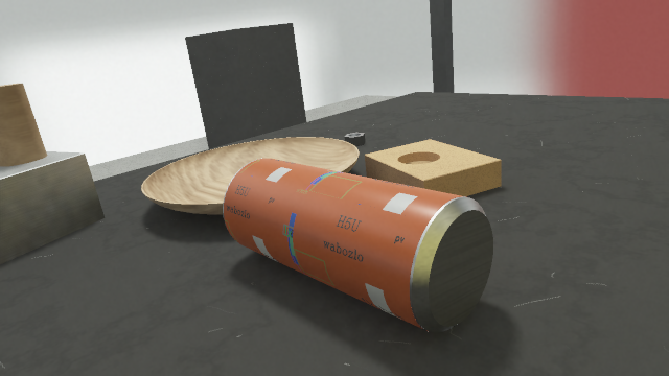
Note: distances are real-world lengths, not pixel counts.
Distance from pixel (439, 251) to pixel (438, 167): 161 millimetres
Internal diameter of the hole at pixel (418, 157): 31 millimetres
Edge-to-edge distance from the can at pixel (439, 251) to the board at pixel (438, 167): 65 millimetres
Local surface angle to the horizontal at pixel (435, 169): 0°
